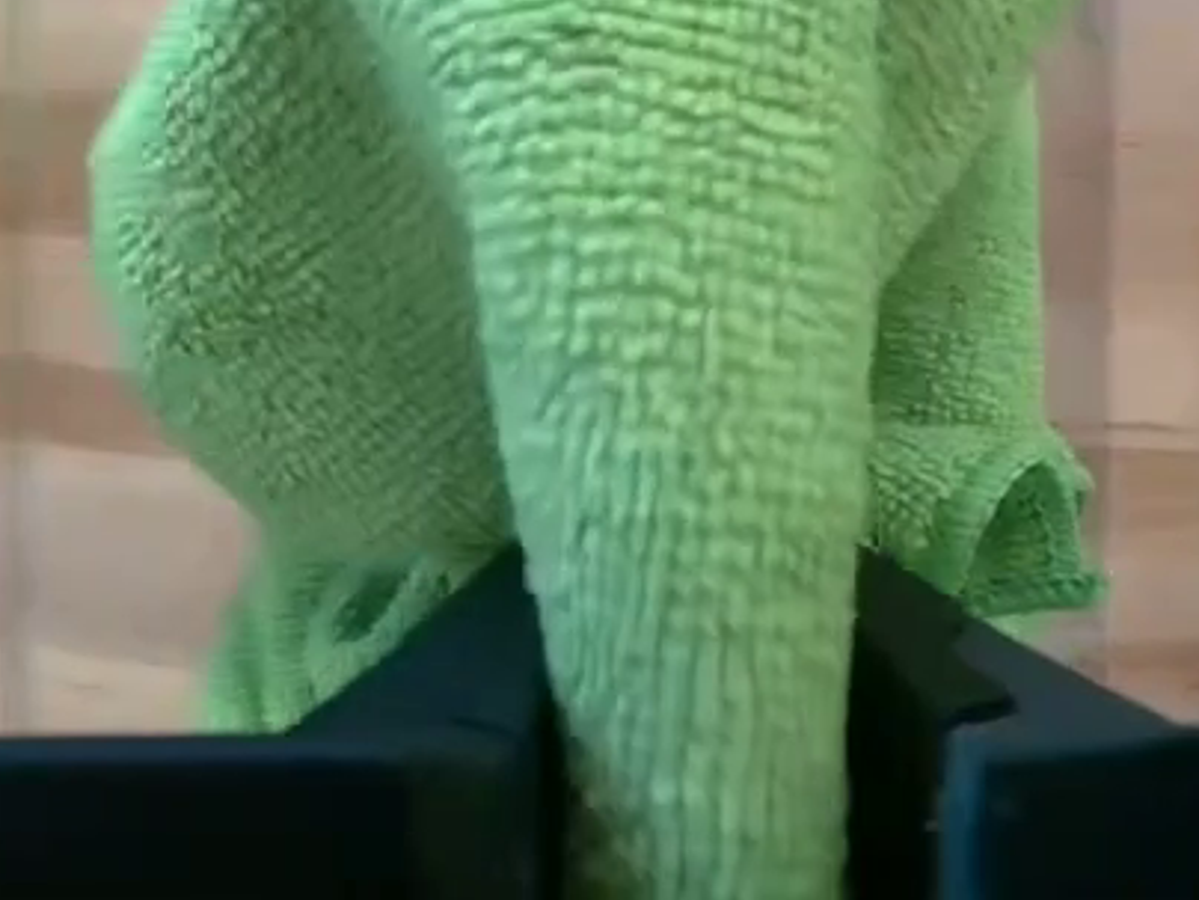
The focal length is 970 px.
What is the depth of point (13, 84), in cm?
20.3
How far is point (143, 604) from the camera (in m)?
0.20
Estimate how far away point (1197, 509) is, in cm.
18.3
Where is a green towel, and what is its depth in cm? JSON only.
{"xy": [630, 221], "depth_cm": 6.4}
